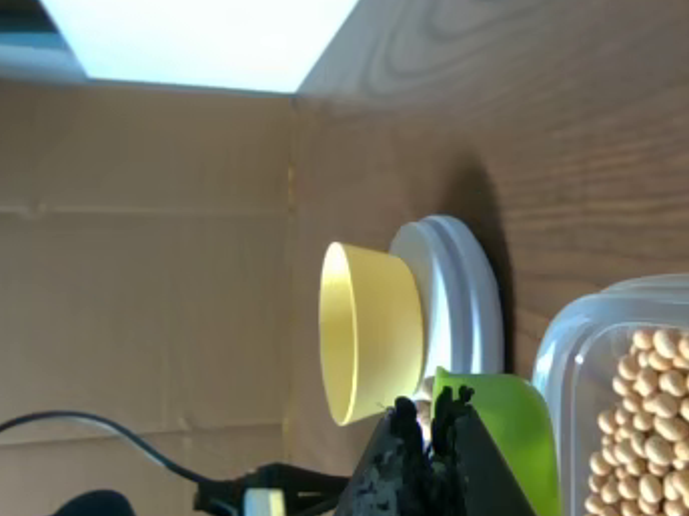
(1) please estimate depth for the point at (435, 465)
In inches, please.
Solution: 3.2 inches.
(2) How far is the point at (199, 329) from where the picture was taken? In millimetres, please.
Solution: 1168 millimetres.
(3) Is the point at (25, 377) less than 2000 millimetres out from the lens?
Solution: Yes.
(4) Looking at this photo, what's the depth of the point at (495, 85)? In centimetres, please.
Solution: 38.7 centimetres.
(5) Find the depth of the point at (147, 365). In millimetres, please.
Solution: 1153 millimetres.
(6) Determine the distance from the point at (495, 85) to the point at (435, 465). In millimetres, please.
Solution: 343 millimetres.
